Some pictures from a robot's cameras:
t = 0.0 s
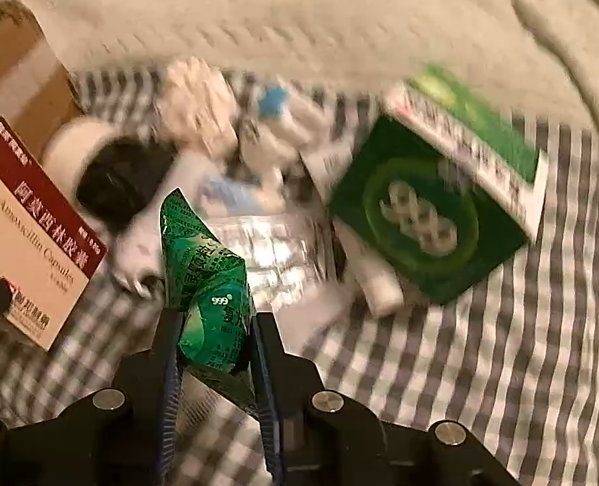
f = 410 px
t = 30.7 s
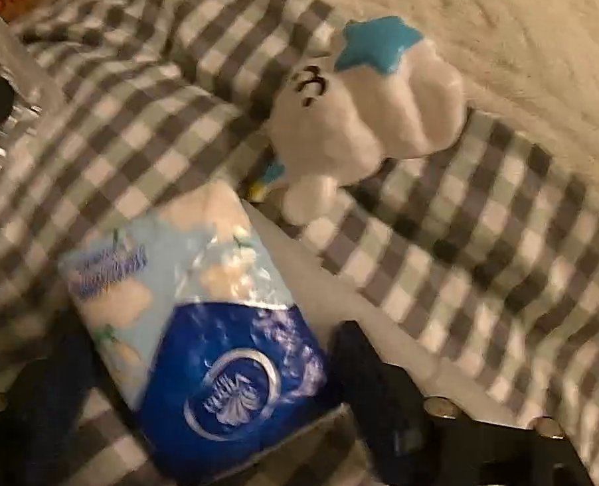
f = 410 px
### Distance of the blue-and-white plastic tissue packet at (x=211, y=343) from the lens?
97 mm

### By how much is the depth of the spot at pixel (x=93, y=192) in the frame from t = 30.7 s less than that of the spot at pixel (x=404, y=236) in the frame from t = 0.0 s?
69 mm

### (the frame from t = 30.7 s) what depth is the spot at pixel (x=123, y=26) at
162 mm

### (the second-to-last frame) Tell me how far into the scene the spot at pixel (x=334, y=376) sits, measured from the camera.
221 mm

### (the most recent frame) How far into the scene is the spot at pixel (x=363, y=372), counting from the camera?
94 mm

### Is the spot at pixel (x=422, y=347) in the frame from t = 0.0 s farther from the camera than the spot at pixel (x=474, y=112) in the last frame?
yep

